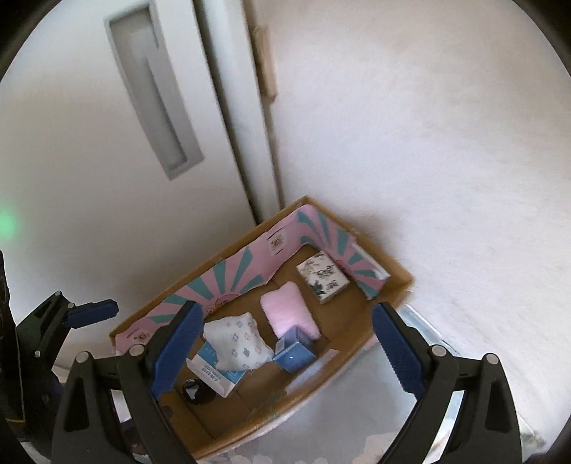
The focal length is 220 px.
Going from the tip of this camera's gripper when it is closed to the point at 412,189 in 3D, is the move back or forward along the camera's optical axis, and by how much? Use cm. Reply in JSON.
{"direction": "forward", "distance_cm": 3.1}

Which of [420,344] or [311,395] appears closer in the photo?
[420,344]

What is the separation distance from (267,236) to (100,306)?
0.190 metres

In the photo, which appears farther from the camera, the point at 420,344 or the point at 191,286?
the point at 191,286

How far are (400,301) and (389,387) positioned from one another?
13.8 centimetres

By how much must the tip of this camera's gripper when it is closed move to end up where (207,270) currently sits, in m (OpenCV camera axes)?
(-0.083, -0.006, 0.099)

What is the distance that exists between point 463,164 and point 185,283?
0.910 feet

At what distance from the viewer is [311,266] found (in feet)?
0.984

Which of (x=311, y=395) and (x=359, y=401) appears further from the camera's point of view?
(x=359, y=401)

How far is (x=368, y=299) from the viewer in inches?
10.86

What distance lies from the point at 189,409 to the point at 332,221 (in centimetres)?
32.9

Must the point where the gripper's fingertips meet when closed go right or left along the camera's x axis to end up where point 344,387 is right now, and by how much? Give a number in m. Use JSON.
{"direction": "right", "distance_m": 0.080}

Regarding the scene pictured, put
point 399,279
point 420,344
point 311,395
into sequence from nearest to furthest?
1. point 420,344
2. point 311,395
3. point 399,279

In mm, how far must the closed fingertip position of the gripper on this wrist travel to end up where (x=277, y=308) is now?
140

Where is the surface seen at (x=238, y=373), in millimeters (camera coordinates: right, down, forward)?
(-52, 156, 224)

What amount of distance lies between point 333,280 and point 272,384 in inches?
6.34

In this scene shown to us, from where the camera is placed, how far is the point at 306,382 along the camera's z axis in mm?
166

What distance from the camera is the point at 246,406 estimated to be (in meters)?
0.228

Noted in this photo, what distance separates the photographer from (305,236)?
30.6cm

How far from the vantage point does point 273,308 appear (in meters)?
0.262

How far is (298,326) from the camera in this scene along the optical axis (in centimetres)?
24.9

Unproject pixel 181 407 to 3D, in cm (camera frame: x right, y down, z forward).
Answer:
(-14.3, 23.2, 21.6)

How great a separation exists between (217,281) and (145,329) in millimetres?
114

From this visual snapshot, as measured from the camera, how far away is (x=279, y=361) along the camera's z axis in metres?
0.217

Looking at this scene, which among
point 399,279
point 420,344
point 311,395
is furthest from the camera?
point 399,279

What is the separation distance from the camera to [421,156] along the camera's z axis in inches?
5.30

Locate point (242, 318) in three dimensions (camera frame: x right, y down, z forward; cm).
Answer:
(-4.6, 8.6, 23.2)
